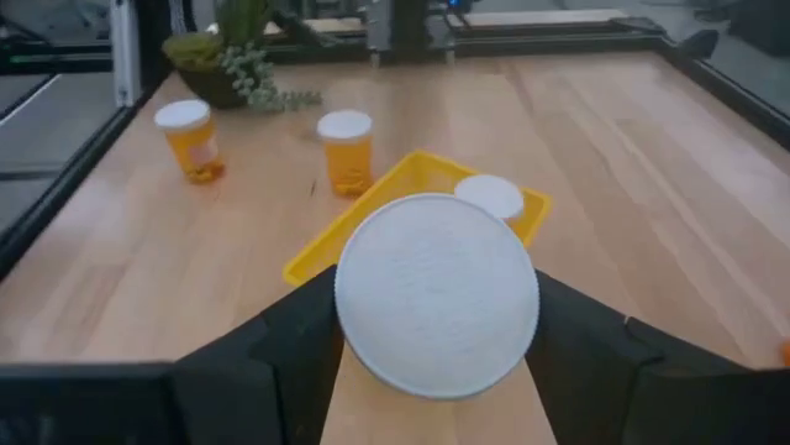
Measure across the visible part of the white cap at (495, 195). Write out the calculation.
Actual span ~ 4.5 cm
Opposite edges: (463, 179), (523, 209)
Apparent span = sqrt((523 - 463)**2 + (209 - 179)**2) = 67 px
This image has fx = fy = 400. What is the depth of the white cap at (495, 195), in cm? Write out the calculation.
Distance from the camera = focal length * actual span / apparent span = 400 * 4.5 / 67 = 26.9 cm
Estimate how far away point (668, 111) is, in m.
0.473
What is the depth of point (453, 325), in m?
0.090
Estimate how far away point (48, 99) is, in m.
0.515
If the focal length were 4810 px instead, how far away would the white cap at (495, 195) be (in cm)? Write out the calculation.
Distance from the camera = focal length * actual span / apparent span = 4810 * 4.5 / 67 = 323.1 cm
